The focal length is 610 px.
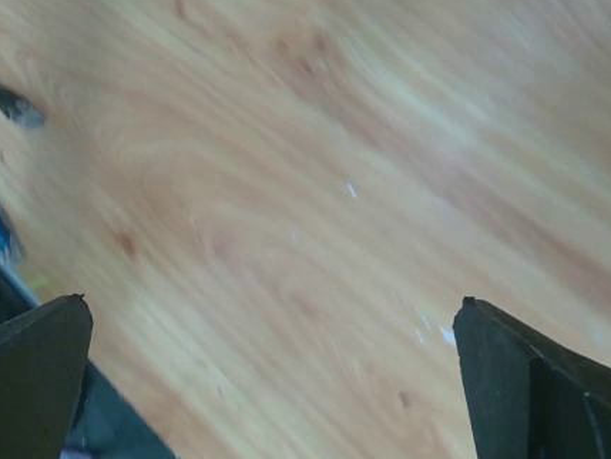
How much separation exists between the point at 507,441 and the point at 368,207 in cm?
14.5

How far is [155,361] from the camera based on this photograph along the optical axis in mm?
372

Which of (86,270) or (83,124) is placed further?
(86,270)

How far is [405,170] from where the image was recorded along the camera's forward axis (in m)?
0.23

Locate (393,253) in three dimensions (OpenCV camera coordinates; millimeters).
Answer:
(35, 10, 248)

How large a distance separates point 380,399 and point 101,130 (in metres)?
0.21

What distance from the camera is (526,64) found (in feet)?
0.65

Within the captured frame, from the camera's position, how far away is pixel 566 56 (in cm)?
19.0

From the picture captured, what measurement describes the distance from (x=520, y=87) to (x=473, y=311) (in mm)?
98

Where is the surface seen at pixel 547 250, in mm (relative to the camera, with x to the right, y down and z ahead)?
(82, 7, 210)

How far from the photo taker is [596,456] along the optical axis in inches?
3.14

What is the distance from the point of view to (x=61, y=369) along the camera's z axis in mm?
130

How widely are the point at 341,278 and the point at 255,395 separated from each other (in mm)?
99

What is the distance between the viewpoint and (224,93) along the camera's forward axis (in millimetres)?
276

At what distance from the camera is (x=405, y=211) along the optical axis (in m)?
0.24

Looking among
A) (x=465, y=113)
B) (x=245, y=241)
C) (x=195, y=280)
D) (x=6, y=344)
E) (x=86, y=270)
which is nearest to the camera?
(x=6, y=344)

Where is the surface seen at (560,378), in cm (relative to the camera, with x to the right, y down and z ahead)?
(3.8, 2.3, 9.3)

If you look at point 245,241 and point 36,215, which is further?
point 36,215

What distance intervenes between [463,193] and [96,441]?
1.157ft

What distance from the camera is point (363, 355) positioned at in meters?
0.27

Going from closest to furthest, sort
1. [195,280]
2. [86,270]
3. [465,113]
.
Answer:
[465,113] < [195,280] < [86,270]

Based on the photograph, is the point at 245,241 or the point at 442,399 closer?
the point at 442,399

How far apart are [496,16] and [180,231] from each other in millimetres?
191
